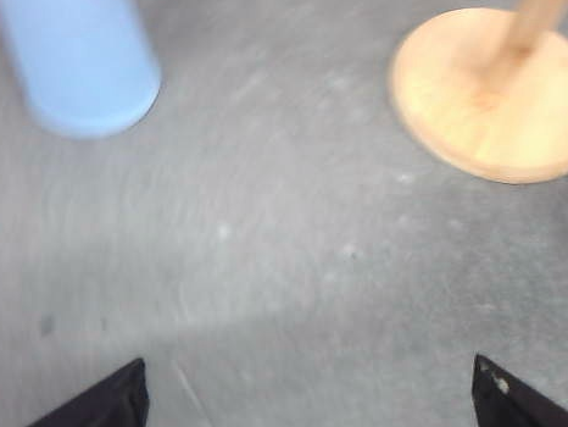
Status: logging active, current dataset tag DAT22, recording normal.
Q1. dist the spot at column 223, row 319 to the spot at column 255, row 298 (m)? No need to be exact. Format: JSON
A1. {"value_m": 0.02}

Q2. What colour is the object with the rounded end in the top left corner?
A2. It is light blue.

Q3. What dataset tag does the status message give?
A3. The dataset tag is DAT22.

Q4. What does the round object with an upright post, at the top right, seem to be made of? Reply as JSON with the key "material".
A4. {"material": "wood"}

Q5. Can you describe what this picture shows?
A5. A blurry view down onto a gray surface shows a blue object at the top left, a round base with a post at the top right, and two dark gripper fingers at the bottom corners.

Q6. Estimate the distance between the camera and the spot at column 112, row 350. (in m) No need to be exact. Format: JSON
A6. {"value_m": 0.30}

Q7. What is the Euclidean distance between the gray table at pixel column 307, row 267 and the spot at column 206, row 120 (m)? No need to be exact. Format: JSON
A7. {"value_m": 0.13}

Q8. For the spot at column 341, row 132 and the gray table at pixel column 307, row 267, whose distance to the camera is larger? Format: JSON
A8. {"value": "spot at column 341, row 132"}

